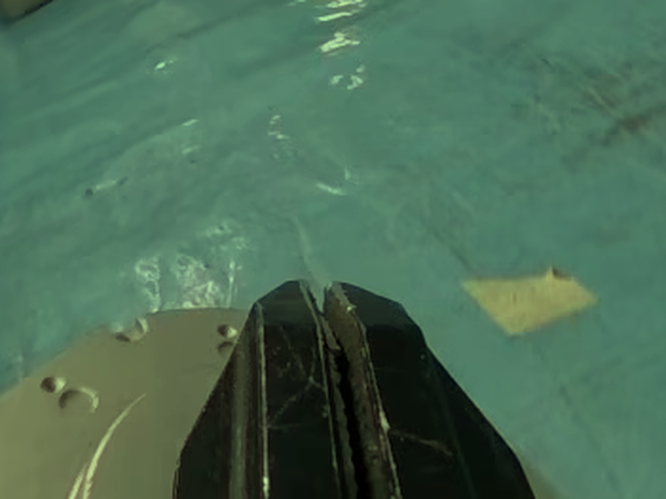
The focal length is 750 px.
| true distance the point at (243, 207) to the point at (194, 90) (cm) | 13.6 |
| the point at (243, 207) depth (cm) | 29.1 |
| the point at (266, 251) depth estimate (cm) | 26.4 |
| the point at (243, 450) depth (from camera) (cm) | 6.7 |
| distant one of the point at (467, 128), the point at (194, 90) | point at (194, 90) |
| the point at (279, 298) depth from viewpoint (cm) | 8.9 |
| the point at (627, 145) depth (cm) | 25.0 |
